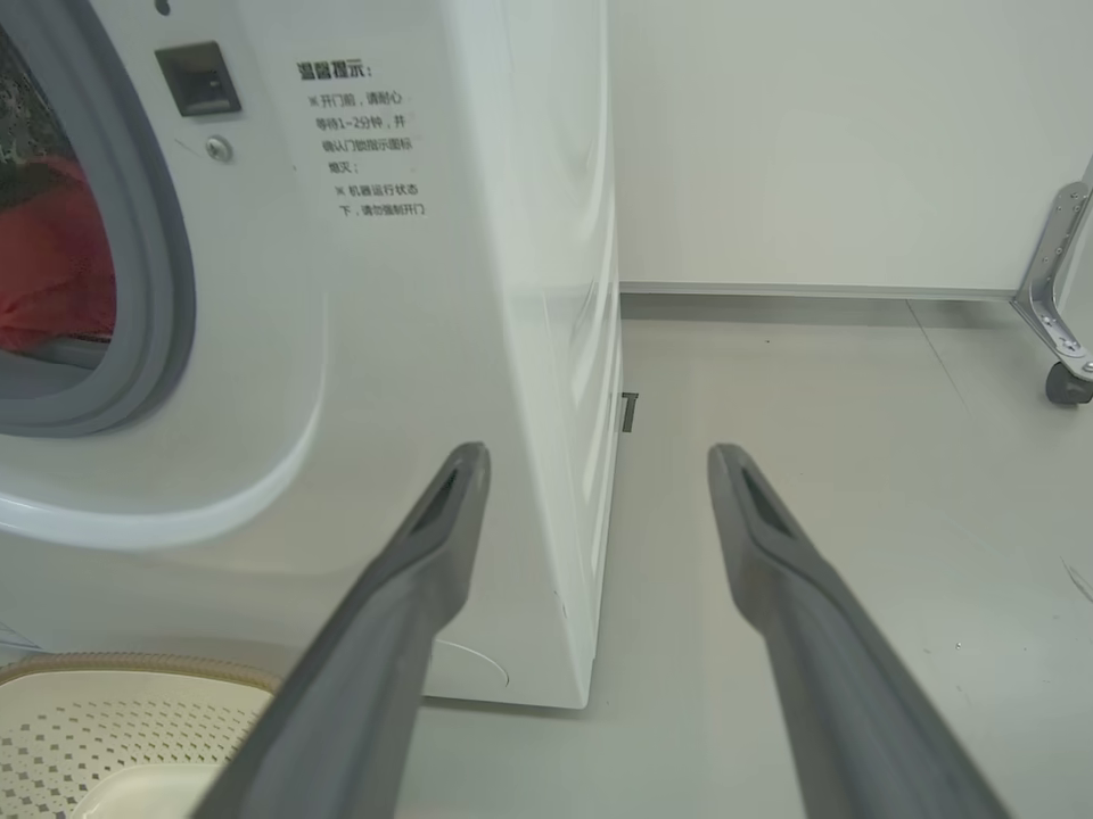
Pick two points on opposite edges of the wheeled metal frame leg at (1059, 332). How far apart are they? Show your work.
True size ≈ 23.0 cm
Edges: (1048, 218), (1066, 402)
Apparent size = sqrt((1066 - 1048)^2 + (402 - 218)^2) = 185 px
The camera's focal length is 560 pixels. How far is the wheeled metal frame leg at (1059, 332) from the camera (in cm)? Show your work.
Distance = focal length * true size / apparent size = 560 * 23.0 / 185 = 69.6 cm
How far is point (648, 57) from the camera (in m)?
0.616
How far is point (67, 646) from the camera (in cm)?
44.9
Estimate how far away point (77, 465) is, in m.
0.311
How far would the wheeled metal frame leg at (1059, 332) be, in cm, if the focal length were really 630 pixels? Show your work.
Distance = focal length * true size / apparent size = 630 * 23.0 / 185 = 78.3 cm
